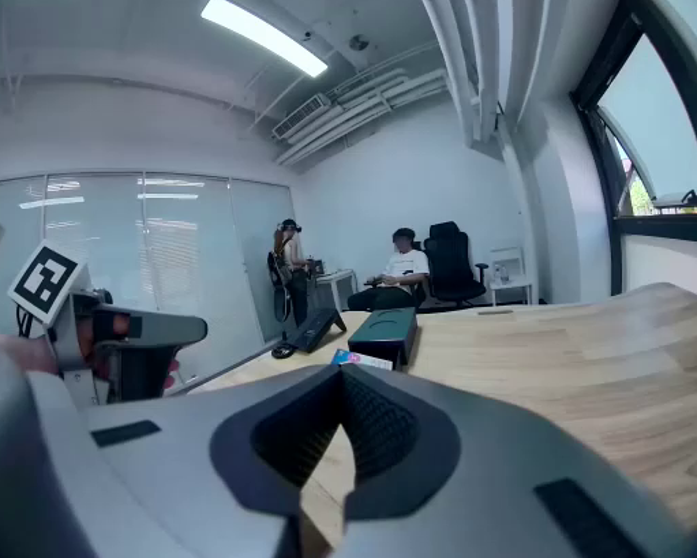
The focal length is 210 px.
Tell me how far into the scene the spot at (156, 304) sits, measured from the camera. Around 175 cm.
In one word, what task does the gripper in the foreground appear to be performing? Grasping
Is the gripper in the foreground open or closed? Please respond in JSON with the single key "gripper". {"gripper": "open"}
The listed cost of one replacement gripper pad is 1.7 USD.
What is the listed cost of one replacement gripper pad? 1.7 USD
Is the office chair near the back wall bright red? No, it is black.
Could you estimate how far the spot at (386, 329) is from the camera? Around 55 cm.
